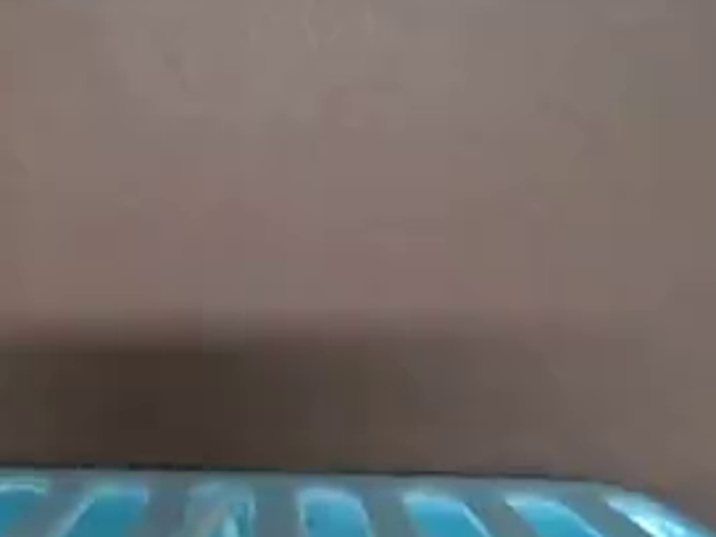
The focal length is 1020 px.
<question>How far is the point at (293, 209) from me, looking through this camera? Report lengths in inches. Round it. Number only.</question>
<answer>8</answer>
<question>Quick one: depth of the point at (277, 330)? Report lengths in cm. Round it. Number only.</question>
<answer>21</answer>
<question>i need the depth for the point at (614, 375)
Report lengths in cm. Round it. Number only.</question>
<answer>22</answer>
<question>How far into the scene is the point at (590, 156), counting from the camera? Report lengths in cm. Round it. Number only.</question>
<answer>21</answer>
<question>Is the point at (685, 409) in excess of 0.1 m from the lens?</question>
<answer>yes</answer>
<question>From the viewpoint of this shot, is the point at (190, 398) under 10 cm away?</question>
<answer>no</answer>
